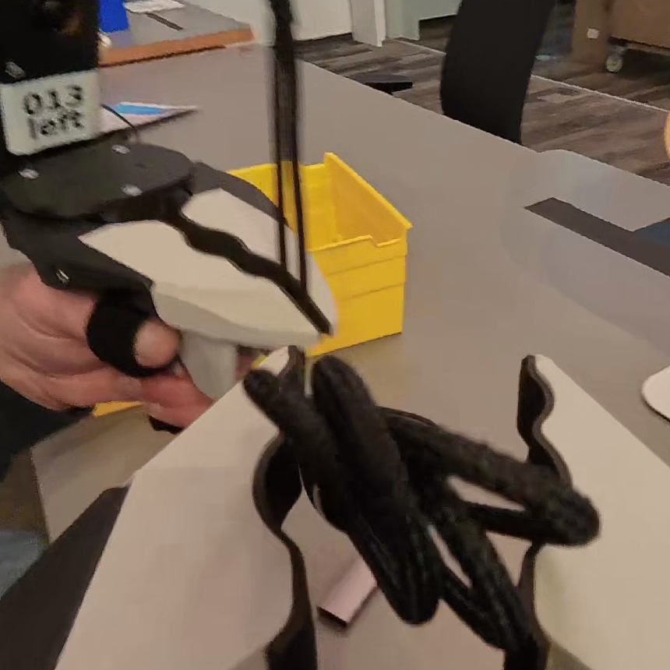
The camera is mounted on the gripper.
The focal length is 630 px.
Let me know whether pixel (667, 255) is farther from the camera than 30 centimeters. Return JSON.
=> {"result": true}
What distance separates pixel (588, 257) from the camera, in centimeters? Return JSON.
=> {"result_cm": 65.1}
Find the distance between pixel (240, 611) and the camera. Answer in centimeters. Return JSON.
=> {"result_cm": 7.2}
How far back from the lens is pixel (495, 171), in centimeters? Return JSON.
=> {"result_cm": 89.3}
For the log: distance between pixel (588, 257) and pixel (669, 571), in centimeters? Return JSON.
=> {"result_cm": 63.4}
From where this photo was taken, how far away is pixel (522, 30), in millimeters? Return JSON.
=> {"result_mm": 1264}
